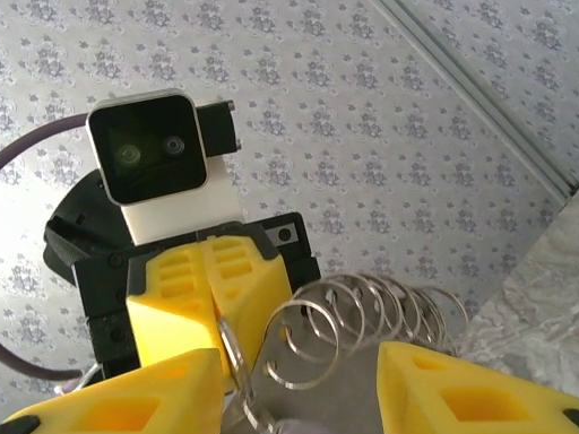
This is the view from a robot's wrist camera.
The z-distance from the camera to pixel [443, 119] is 80.0 cm.
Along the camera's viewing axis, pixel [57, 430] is 6.3 cm out.
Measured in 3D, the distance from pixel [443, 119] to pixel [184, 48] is 47.4 cm.
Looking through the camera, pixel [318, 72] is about 75.7 cm away.
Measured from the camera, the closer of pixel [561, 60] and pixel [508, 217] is pixel [561, 60].
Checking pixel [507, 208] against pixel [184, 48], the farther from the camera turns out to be pixel [507, 208].
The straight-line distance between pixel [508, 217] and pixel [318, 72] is 45.6 cm.
